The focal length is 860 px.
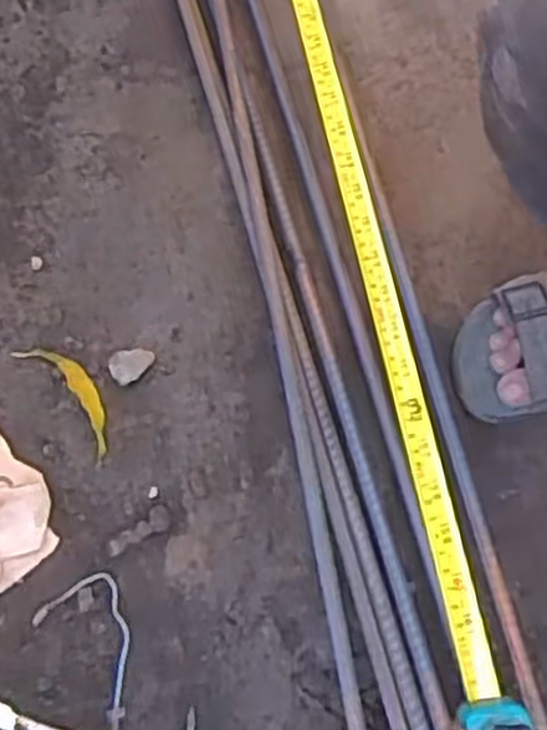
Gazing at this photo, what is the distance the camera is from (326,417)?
74.9 cm

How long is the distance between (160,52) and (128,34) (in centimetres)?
4.0

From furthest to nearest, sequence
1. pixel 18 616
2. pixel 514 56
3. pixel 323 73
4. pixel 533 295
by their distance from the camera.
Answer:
pixel 533 295 > pixel 18 616 > pixel 323 73 > pixel 514 56

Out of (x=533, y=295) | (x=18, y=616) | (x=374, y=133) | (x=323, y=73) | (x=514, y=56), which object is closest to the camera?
(x=514, y=56)

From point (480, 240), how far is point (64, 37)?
466mm

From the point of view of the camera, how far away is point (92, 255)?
0.801 meters

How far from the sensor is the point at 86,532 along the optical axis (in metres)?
0.718

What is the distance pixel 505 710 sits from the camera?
18.29 inches

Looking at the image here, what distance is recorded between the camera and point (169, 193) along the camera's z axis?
82.1 centimetres

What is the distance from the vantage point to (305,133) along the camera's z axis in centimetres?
84.1

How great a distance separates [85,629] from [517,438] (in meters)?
0.399

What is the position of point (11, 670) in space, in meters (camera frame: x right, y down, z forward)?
(-0.201, 0.235, 0.666)

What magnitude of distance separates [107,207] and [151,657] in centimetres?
40.8

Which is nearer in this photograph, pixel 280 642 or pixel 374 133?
pixel 280 642

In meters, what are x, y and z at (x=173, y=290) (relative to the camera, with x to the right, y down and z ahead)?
(-0.092, -0.069, 0.788)

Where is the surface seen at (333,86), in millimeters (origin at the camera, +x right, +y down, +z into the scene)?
(42, -195, 600)

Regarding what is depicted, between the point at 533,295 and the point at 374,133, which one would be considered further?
the point at 374,133

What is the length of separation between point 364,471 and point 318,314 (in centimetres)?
14.6

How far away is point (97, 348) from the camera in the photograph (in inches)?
30.37

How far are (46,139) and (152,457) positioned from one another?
33.5cm

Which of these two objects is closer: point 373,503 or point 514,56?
point 514,56

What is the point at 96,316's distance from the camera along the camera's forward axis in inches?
30.74

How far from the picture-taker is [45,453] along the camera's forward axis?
0.742m
